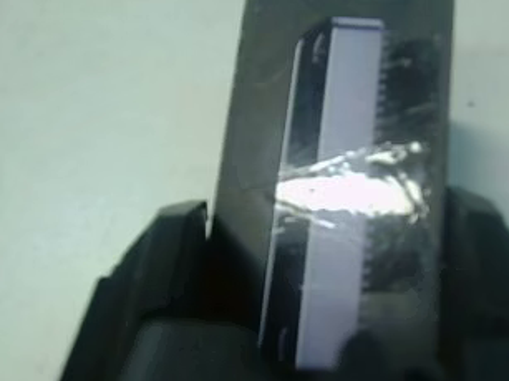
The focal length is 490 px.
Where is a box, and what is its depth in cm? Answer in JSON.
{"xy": [327, 229], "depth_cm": 9.6}
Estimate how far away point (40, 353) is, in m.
0.144
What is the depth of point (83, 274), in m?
0.152
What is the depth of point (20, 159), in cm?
17.0
